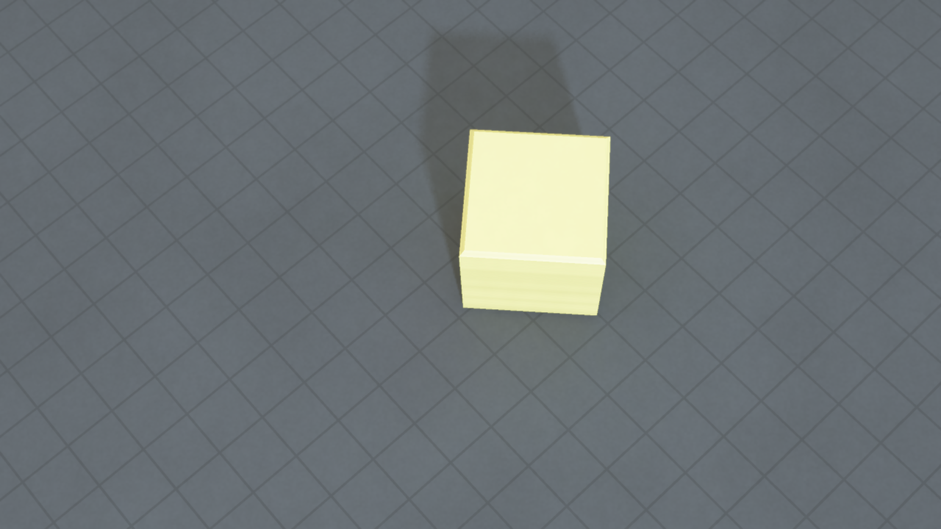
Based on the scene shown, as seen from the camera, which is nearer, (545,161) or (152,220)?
(545,161)

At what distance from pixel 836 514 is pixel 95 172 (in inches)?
6.64

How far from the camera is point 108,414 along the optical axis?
0.827 ft

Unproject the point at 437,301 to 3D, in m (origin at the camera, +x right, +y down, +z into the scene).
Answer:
(-0.007, 0.008, 0.260)

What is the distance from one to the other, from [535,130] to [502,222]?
45 mm

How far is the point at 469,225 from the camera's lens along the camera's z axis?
0.237 meters

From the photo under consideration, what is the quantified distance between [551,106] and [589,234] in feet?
0.170

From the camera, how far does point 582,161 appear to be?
24.2cm

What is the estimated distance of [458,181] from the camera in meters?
0.271

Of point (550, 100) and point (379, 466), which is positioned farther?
point (550, 100)

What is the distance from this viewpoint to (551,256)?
234mm

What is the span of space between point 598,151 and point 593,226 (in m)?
0.016

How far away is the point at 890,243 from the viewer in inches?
10.35

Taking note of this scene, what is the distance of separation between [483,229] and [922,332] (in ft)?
0.304

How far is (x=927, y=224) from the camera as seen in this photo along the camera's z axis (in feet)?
0.868

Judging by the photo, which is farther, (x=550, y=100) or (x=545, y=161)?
(x=550, y=100)

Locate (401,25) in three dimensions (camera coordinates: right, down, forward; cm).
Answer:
(-1.6, -5.4, 28.8)

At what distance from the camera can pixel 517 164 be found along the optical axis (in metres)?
0.242

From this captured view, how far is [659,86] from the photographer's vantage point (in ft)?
0.918

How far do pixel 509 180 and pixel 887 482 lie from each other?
0.093 m

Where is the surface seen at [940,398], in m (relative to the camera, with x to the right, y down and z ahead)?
(0.093, 0.026, 0.249)
